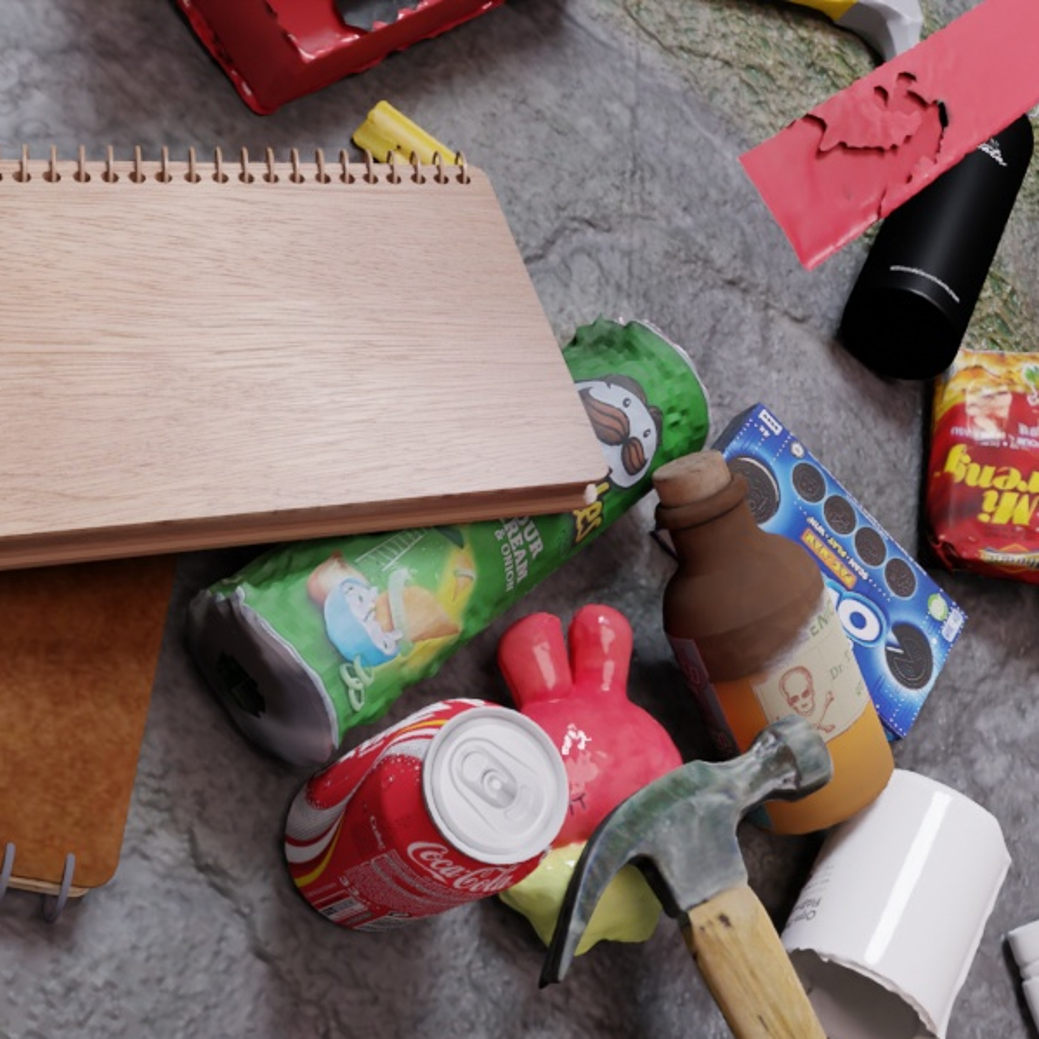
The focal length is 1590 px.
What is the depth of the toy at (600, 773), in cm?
61.4
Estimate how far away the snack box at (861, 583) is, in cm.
73.1
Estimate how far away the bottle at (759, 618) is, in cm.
64.6
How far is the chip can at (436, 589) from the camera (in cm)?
59.9
